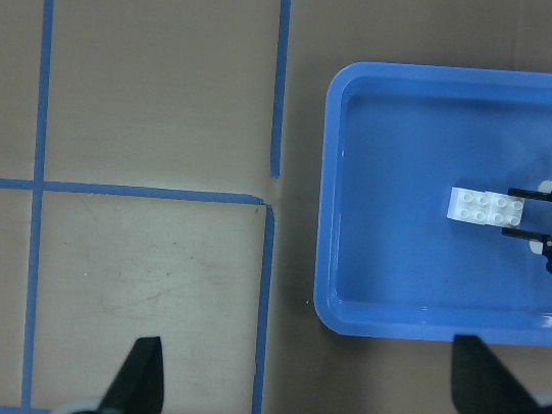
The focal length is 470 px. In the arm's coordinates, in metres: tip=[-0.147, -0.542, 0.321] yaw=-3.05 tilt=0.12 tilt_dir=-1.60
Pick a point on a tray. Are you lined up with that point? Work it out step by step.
Tray: pixel (405, 271)
Spot straight below the gripper: (283, 229)
Offset right in the picture: about 0.126 m
Offset up in the picture: about -0.046 m
Picture right, in the arm's axes = (cos(yaw), sin(yaw)) = (cos(-3.05), sin(-3.05)) = (-0.996, -0.091)
Picture up, in the arm's axes = (-sin(yaw), cos(yaw)) = (0.091, -0.996)
Move = offset right * picture right + offset up * picture up = 0.126 * (-0.996, -0.091) + (-0.046) * (0.091, -0.996) = (-0.130, 0.034) m
Goal = tip + move = (-0.147, -0.542) + (-0.130, 0.034) = (-0.277, -0.508) m
Distance to move = sqrt((-0.130)^2 + 0.034^2) = 0.134 m
Lined up (within 0.02 m)? 0.134 >= 0.02, so no
